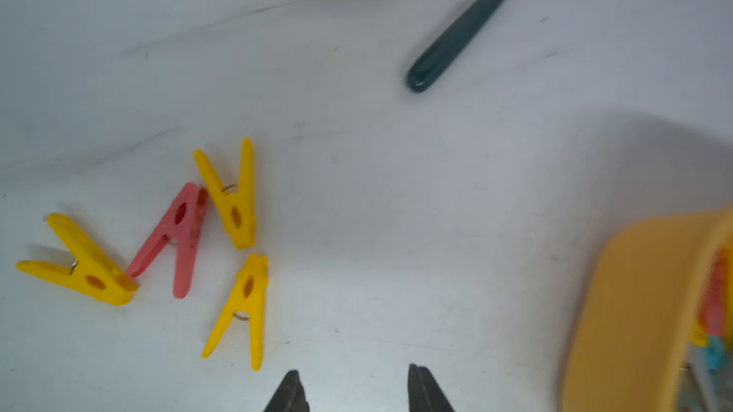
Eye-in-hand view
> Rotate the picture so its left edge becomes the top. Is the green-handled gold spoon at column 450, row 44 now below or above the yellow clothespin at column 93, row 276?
below
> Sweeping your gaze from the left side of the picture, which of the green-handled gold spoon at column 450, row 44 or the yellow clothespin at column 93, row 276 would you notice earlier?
the yellow clothespin
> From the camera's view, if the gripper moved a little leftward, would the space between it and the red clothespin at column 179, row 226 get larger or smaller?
smaller
